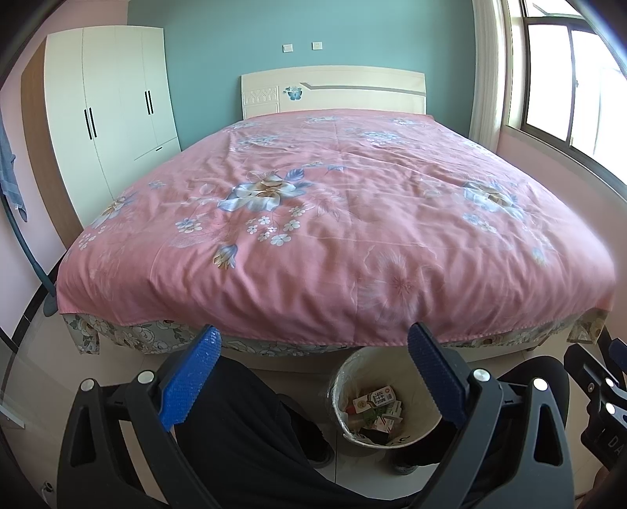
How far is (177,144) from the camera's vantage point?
2.20 metres

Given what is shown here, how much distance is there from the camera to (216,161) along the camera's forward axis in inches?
32.44

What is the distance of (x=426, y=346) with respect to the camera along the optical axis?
0.09 meters

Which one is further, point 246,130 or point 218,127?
point 218,127

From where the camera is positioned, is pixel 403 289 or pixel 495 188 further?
pixel 495 188

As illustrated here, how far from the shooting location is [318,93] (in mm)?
1856

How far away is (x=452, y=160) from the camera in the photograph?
2.467 ft

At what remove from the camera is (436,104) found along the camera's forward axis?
1.81 meters

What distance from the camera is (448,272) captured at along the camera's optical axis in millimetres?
340

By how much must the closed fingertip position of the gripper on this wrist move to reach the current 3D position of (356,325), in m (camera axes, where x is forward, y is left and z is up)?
(0.236, -0.064, -0.069)

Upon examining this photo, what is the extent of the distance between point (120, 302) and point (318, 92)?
2268 mm

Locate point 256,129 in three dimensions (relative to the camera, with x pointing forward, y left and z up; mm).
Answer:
(1416, 406, 887)

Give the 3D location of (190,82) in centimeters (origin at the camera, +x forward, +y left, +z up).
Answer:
(177.6, 134.4, 190.4)

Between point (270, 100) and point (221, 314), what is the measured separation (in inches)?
88.33

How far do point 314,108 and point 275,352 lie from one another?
220.2cm

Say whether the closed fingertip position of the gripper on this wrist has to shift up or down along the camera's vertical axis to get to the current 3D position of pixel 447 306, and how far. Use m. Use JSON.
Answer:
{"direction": "down", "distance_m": 0.040}

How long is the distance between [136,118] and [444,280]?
2561mm

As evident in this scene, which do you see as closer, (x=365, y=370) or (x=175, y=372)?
(x=175, y=372)

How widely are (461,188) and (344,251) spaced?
42.4 cm

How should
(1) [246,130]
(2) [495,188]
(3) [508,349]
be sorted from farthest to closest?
(1) [246,130] → (3) [508,349] → (2) [495,188]

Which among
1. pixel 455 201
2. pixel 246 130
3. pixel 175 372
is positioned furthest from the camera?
pixel 246 130

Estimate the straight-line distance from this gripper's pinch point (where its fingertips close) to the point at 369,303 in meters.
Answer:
0.23

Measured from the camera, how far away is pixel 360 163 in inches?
26.73

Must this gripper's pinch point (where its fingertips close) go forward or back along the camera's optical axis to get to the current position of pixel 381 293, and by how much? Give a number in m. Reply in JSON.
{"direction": "forward", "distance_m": 0.217}

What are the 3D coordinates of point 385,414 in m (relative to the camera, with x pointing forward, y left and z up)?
(0.560, -0.198, -0.439)

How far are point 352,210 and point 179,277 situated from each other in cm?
34.2

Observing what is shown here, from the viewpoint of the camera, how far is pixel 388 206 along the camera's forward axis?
0.46 metres
